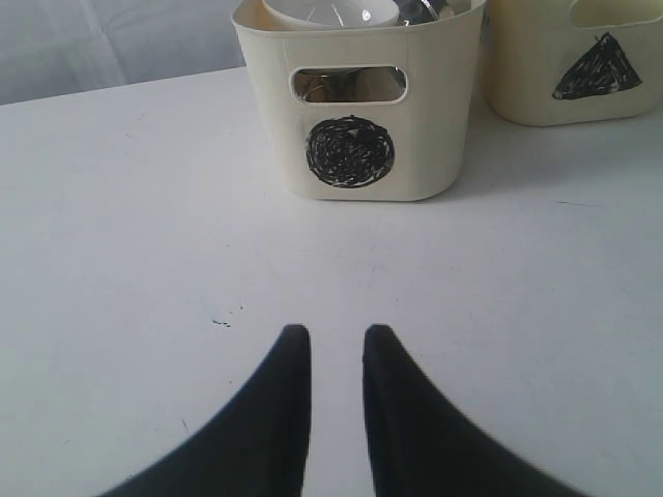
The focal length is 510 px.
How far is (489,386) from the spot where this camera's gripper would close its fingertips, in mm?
187

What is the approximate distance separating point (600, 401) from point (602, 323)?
5.6 cm

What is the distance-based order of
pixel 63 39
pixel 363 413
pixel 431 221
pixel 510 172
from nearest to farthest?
pixel 363 413 → pixel 431 221 → pixel 510 172 → pixel 63 39

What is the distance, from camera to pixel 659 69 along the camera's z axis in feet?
1.447

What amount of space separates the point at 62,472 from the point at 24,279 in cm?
18.3

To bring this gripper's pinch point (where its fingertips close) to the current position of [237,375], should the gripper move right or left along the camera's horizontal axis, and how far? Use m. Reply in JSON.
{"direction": "left", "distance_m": 0.056}

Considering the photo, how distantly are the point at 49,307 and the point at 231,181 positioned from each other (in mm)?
184

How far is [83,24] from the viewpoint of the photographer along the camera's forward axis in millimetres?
695

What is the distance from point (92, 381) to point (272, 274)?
0.130 metres

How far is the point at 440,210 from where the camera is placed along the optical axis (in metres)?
0.410

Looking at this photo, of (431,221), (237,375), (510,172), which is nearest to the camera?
(237,375)

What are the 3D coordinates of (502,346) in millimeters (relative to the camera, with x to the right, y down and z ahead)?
(100, 70, 298)

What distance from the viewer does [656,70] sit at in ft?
1.450

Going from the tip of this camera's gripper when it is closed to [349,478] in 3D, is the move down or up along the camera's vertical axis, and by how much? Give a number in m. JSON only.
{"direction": "down", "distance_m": 0.089}

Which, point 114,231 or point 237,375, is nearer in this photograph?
point 237,375

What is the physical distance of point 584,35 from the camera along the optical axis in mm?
420

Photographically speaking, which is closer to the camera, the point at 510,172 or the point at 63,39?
the point at 510,172

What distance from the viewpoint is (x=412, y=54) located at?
12.79 inches

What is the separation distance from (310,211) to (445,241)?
0.116m

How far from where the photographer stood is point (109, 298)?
0.364 m

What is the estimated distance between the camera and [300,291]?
1.152 ft

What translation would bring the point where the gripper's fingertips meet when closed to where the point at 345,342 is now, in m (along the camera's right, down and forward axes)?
(0.008, 0.039, 0.192)

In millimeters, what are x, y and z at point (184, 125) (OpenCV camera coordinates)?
(-165, -113, 580)

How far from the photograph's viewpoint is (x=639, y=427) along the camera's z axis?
9.89 inches

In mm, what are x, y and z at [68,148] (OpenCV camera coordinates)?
(-286, -84, 564)

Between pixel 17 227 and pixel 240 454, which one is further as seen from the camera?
pixel 17 227

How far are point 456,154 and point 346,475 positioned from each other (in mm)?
257
